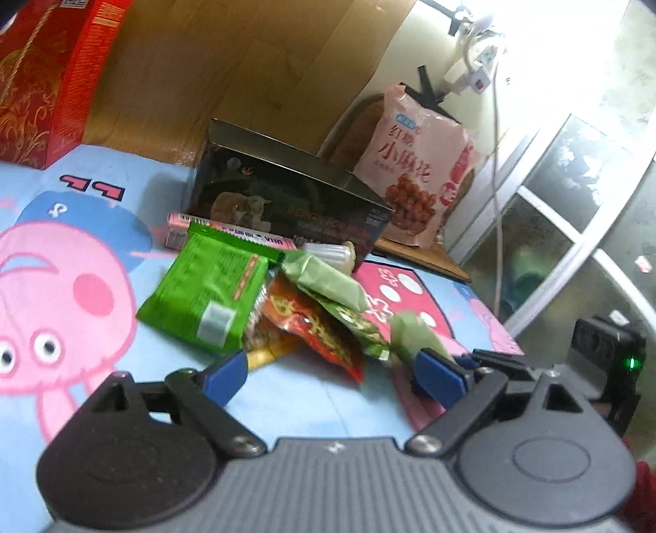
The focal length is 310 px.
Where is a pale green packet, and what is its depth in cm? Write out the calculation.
Location: (324, 279)
Opposite edges: (320, 294), (334, 268)
Size in the image = √((334 - 320)² + (294 - 268)²) = 30 px
Real size ≈ 2.3 cm
Distance = focal length × real size / size in the image = 310 × 2.3 / 30 = 23.8 cm
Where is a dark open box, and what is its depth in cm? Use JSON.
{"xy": [287, 197], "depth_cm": 25.9}
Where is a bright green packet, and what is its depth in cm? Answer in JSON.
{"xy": [205, 287], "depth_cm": 17.0}
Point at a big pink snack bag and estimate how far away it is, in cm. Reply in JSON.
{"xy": [414, 176], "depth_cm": 45.9}
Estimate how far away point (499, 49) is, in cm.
35.5
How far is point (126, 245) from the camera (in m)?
0.191
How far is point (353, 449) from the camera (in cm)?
5.8
